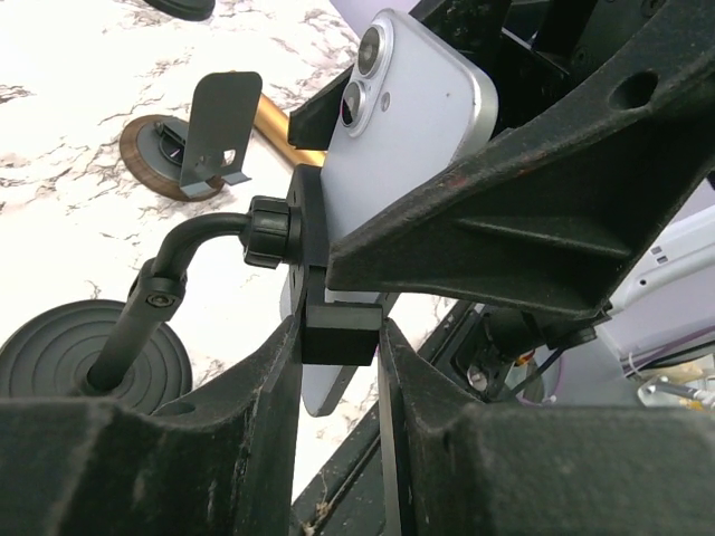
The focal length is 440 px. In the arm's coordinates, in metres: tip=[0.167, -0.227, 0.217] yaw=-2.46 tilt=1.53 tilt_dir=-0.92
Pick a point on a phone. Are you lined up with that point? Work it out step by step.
Phone: pixel (418, 106)
Where the gripper would land if lowered straight down: (341, 328)
Gap right in the image ≈ -0.020 m (as if seen from straight overhead; perspective puts the point's pixel right of the landing spot)
Gap up in the image ≈ 0.031 m
Image right, in the arm's axes = (cos(yaw), sin(yaw)) = (cos(-2.46), sin(-2.46)) = (-0.777, -0.630)
Image up, in the arm's axes = (-sin(yaw), cos(yaw)) = (0.630, -0.777)
Move = gap right × image right + gap up × image up = -0.020 × (-0.777, -0.630) + 0.031 × (0.630, -0.777) = (0.035, -0.011) m
Goal = tip + move = (0.167, -0.227) + (0.035, -0.011) = (0.202, -0.238) m
Length of the move = √(0.035² + (-0.011)²) = 0.037 m
Lined up (within 0.02 m)? 0.037 ≥ 0.02, so no
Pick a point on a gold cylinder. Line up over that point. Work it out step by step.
Gold cylinder: pixel (272, 122)
Where the gripper would land if lowered straight down: (341, 328)
Gap right in the image ≈ 0.015 m (as if seen from straight overhead; perspective puts the point's pixel left of the landing spot)
Gap up in the image ≈ 0.337 m
Image right, in the arm's axes = (cos(yaw), sin(yaw)) = (cos(-2.46), sin(-2.46)) = (-0.777, -0.630)
Image up, in the arm's axes = (-sin(yaw), cos(yaw)) = (0.630, -0.777)
Move = gap right × image right + gap up × image up = 0.015 × (-0.777, -0.630) + 0.337 × (0.630, -0.777) = (0.201, -0.271) m
Goal = tip + move = (0.167, -0.227) + (0.201, -0.271) = (0.368, -0.498) m
Length of the move = √(0.201² + (-0.271)²) = 0.337 m
Lined up before the move (within 0.02 m)? 0.337 ≥ 0.02, so no
